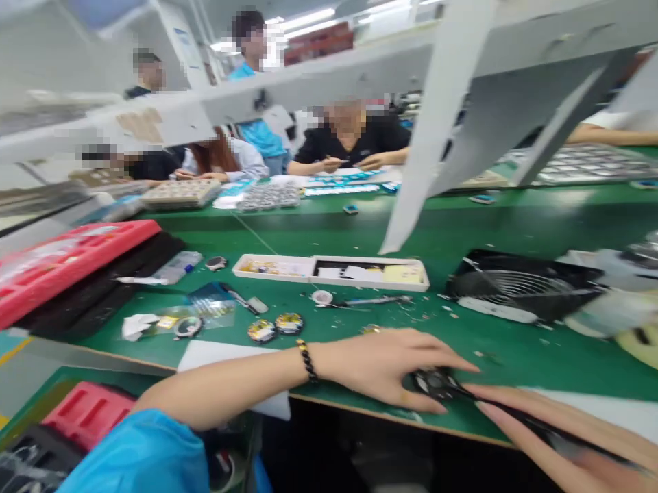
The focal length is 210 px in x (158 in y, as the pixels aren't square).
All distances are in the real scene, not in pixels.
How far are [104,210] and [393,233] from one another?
1083 millimetres

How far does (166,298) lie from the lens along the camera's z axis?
401 millimetres

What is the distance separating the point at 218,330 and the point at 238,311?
0.170 feet

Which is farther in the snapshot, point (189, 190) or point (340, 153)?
point (340, 153)

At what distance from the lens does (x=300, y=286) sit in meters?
0.430

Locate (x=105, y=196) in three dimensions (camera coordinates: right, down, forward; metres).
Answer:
(-0.987, -0.298, 0.750)

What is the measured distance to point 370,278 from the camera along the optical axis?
0.448m

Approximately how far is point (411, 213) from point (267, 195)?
2.153 ft

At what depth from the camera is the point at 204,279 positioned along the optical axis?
1.487 feet

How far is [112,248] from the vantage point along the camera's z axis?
35.7 centimetres

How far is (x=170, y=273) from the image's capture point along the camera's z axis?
455mm

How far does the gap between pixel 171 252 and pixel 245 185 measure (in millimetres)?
608

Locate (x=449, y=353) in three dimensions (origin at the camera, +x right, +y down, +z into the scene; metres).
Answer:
(0.134, 0.166, 0.290)

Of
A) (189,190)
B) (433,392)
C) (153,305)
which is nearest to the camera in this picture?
(433,392)

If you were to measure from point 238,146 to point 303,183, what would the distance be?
52.9 centimetres

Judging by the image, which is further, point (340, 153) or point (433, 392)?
point (340, 153)

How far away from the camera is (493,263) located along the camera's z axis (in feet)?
1.132

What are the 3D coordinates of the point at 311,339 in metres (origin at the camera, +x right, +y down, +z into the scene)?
(-0.028, 0.191, 0.333)

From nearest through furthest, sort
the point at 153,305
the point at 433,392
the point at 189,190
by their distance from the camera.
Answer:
the point at 433,392
the point at 153,305
the point at 189,190

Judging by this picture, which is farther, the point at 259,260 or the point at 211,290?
the point at 259,260

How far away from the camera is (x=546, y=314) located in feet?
1.174

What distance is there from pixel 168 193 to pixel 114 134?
63.4cm

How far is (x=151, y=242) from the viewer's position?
47.6 centimetres
